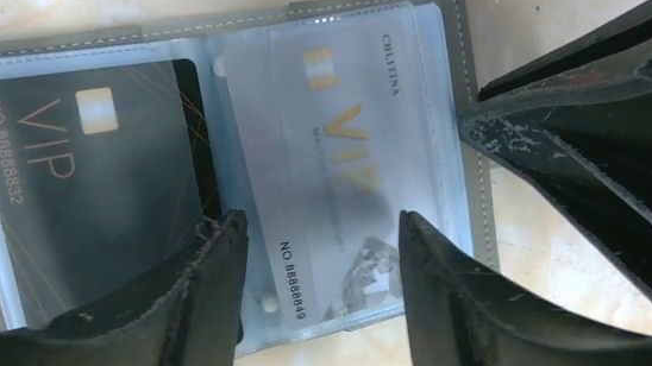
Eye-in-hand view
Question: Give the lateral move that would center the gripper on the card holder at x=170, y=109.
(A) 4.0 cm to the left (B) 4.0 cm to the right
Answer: (A)

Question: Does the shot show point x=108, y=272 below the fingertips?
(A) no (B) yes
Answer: (B)

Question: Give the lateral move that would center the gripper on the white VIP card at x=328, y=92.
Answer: 0.2 cm to the right

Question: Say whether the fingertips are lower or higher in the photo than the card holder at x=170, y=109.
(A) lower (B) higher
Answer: (A)

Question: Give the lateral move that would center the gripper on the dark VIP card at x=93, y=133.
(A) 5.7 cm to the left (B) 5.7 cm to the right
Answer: (A)

